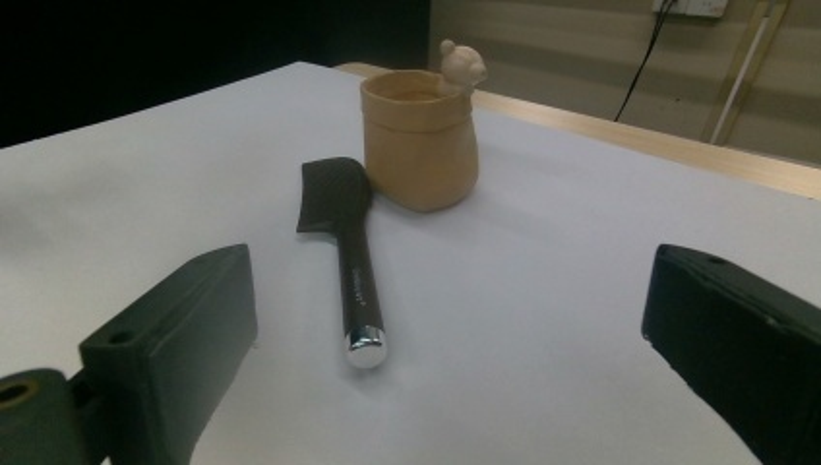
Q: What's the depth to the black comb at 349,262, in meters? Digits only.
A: 0.235
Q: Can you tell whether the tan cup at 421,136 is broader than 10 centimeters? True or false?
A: False
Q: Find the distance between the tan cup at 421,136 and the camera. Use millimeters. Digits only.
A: 264
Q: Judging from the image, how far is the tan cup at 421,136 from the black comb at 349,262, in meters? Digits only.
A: 0.092
